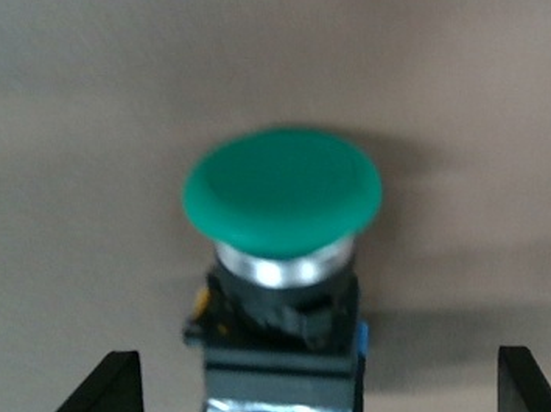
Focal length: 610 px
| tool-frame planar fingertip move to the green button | left 6 millimetres, up 55 millimetres |
